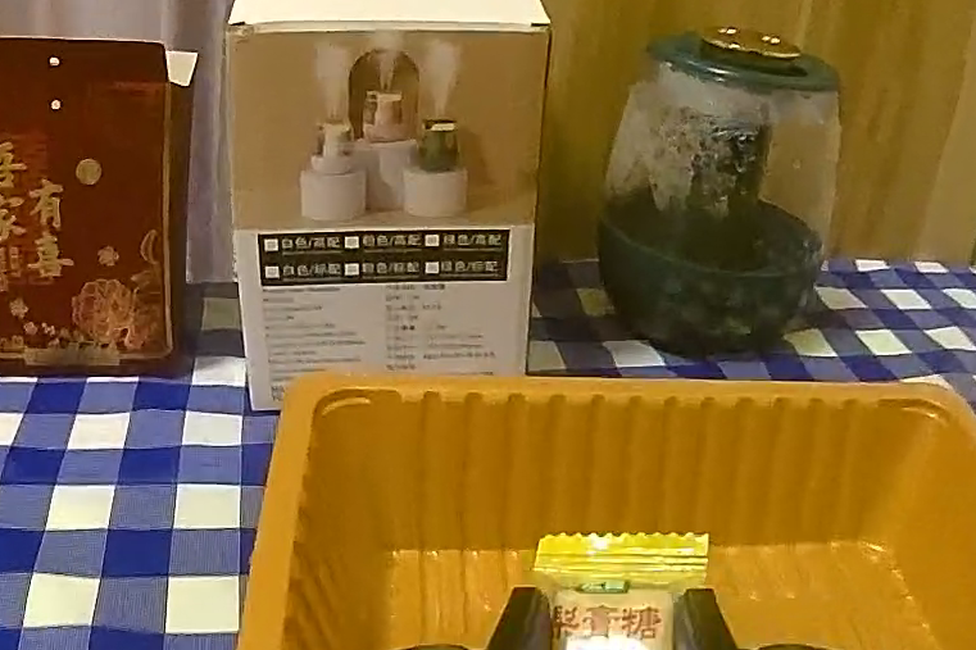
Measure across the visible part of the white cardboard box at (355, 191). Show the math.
Physical size ≈ 13.1 cm
Edges: (232, 191), (535, 191)
Size in the image = 535 − 232 = 303 px
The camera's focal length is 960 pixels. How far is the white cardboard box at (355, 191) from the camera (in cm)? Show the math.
Distance = focal length × physical size ÷ size in the image = 960 × 13.1 ÷ 303 = 41.5 cm
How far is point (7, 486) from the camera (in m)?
0.347
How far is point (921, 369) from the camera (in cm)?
55.5
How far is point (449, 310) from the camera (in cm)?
43.1
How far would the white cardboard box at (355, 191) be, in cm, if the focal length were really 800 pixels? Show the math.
Distance = focal length × physical size ÷ size in the image = 800 × 13.1 ÷ 303 = 34.6 cm
